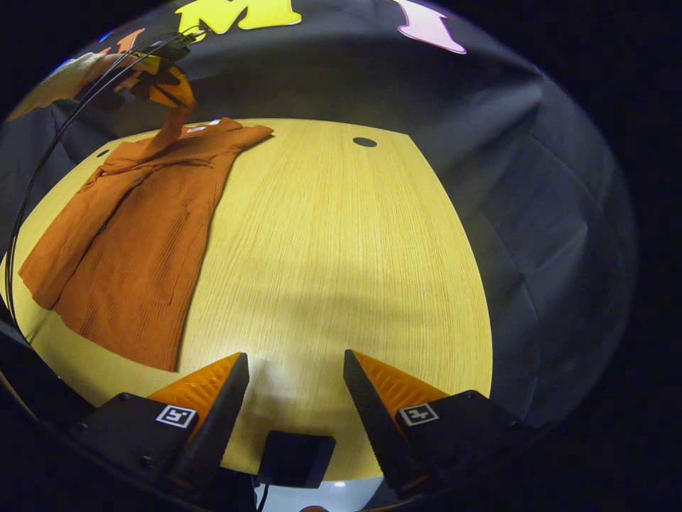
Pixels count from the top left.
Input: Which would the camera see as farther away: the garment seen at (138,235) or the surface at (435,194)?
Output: surface at (435,194)
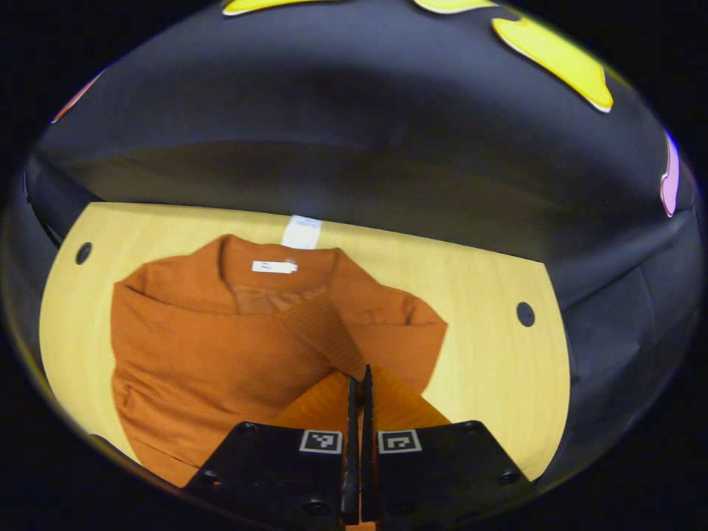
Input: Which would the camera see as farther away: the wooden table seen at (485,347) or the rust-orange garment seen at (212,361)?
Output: wooden table
